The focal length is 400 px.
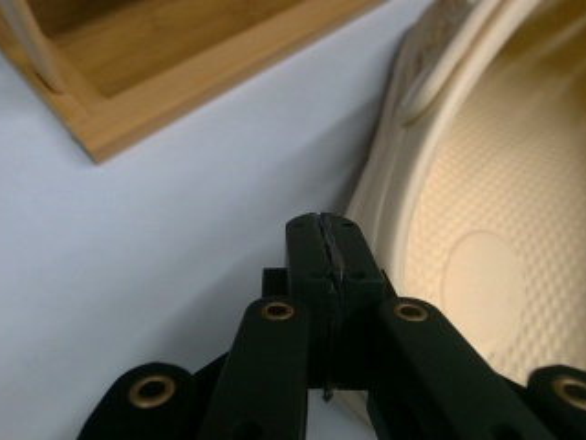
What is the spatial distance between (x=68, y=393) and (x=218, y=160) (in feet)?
0.335

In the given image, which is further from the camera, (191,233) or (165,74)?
(165,74)

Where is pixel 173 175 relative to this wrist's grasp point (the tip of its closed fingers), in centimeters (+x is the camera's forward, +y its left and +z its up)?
(5.2, 5.7, 2.6)

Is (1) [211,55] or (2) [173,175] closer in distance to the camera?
(2) [173,175]

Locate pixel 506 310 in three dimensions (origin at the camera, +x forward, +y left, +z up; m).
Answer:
(0.161, -0.086, -0.036)

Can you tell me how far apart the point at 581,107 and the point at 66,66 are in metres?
0.254

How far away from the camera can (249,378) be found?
56 millimetres

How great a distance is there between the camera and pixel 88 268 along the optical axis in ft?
0.469

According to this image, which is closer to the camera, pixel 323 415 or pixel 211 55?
pixel 323 415

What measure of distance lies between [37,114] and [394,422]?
0.609ft

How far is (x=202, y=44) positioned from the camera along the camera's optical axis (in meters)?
0.199

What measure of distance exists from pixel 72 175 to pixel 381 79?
0.511 ft

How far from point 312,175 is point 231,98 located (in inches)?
2.22

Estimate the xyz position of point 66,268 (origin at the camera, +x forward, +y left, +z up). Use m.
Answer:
(0.142, 0.082, -0.018)

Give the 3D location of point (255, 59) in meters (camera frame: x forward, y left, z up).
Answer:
(0.194, 0.018, 0.078)

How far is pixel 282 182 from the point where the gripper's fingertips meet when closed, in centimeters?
6.3

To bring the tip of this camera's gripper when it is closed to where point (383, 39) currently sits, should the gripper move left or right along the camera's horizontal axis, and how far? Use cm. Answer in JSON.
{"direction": "right", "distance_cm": 4.4}

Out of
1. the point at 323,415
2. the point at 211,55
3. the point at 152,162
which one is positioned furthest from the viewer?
the point at 211,55

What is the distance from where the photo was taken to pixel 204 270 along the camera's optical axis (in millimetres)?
148

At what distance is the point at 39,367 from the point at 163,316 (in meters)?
0.041

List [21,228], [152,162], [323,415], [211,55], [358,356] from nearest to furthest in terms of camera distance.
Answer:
[358,356] → [323,415] → [21,228] → [152,162] → [211,55]

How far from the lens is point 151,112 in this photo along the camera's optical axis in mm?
169

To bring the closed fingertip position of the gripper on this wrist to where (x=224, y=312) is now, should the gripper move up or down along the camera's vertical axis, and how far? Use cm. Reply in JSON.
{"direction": "down", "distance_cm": 2.5}

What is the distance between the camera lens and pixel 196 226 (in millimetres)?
156

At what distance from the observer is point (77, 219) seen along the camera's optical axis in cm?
15.1

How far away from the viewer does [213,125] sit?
181 mm

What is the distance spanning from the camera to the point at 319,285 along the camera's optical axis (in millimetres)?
80
